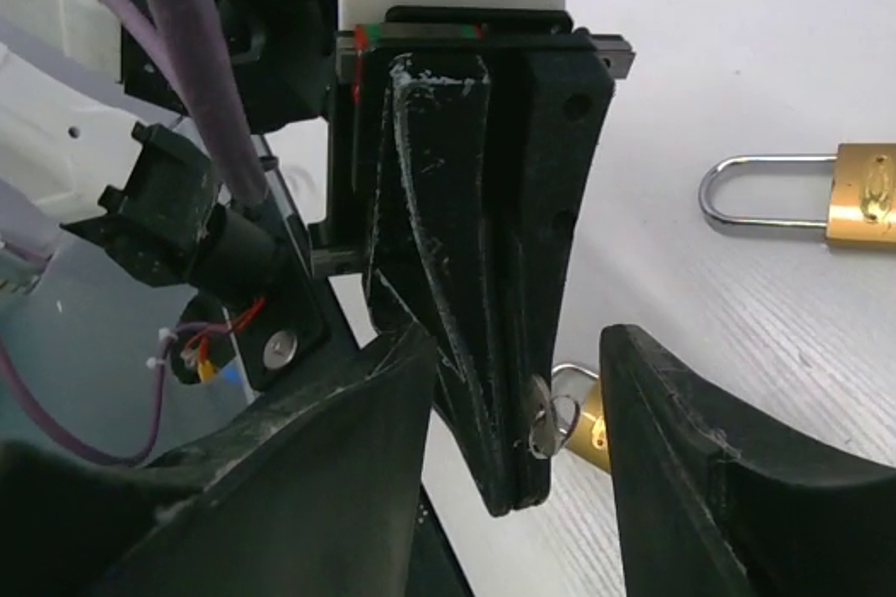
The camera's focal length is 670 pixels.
Are the gripper fingertips closer than 42 centimetres to the brass padlock near x=881, y=186? (yes/no)
=> Yes
